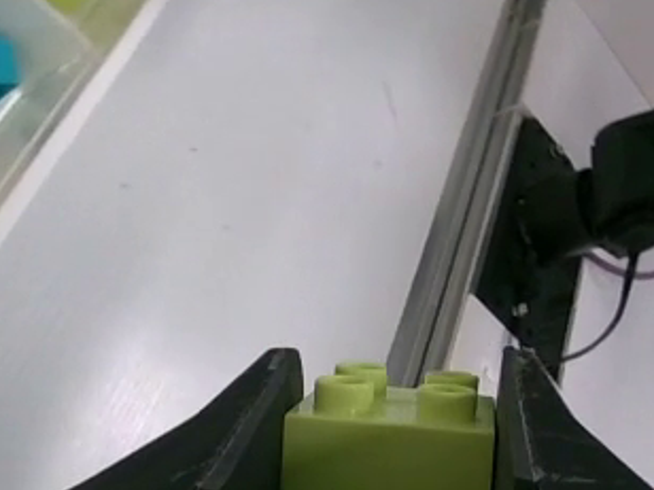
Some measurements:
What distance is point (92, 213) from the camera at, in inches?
~16.1 inches.
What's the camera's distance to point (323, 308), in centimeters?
~49.4 centimeters.
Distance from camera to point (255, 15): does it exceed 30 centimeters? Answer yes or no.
Yes.
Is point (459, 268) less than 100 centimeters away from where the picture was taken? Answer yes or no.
Yes.
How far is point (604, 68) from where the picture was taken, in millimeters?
~817 millimeters.
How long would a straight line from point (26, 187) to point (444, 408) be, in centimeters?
~20.7 centimeters.
